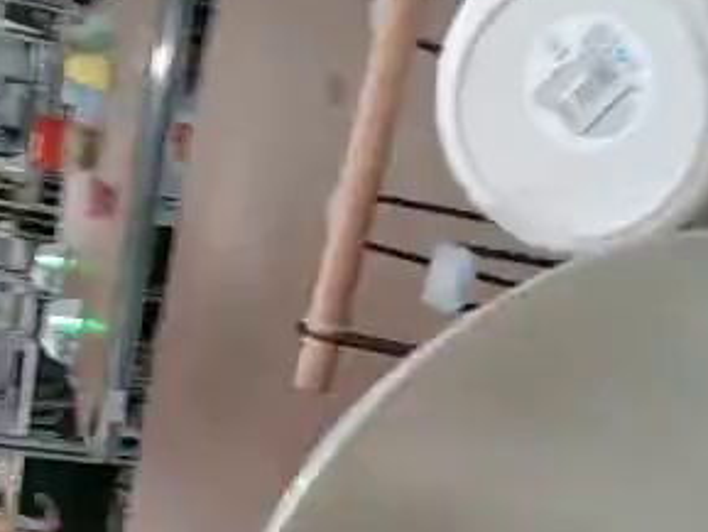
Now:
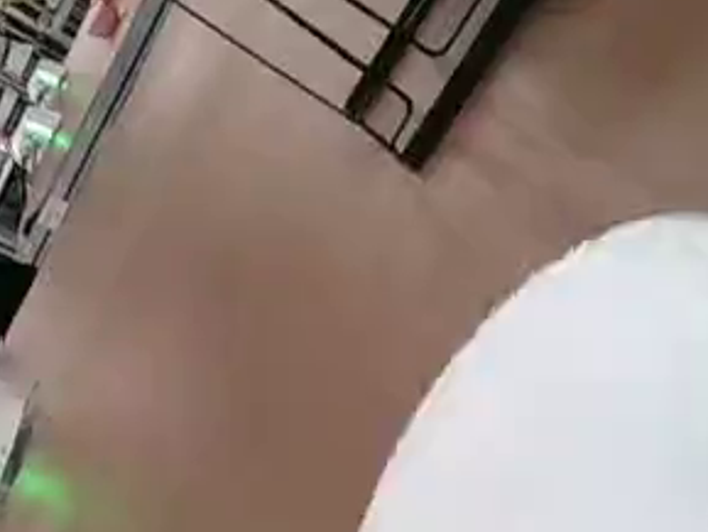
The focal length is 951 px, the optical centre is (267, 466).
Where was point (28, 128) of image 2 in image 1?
[54, 324]
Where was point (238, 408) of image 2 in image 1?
out of view
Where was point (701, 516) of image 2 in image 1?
out of view
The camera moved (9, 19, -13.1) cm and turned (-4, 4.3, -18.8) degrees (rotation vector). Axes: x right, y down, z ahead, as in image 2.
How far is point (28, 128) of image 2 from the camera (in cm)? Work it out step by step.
Same point in image 1: (54, 324)
Lens distortion: small
Without the rotation = (54, 324) rotated by (4, -4.3, 18.8) degrees = (46, 178)
Parallax in y = 178 - 128 = 50 px
Pixels from centre = 178 - 466 = -288 px
Depth = (focal length * move down - pixels from centre * move ahead) / parallax = (951 * 19 - (-288) * (-13.1)) / 50 = (18069 - 3772.8) / 50 = 14296.2 / 50 = 285.9 cm
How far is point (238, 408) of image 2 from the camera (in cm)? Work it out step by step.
Same point in image 1: out of view, so can't triangulate
Depth ~ 56.7 cm
